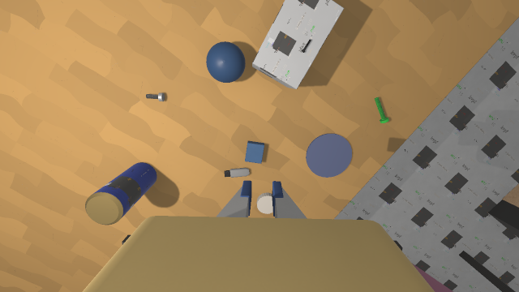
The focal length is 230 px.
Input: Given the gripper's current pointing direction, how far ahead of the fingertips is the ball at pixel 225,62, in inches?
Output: 8.2 in more.
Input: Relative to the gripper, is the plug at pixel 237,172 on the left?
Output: yes
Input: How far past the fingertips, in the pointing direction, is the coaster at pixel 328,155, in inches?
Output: I'd say 10.9 in.
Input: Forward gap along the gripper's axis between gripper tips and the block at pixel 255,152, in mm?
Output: 256 mm in the pointing direction.
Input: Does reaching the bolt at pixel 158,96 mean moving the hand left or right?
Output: Hmm, left.
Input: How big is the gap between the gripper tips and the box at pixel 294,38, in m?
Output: My estimate: 0.232 m.
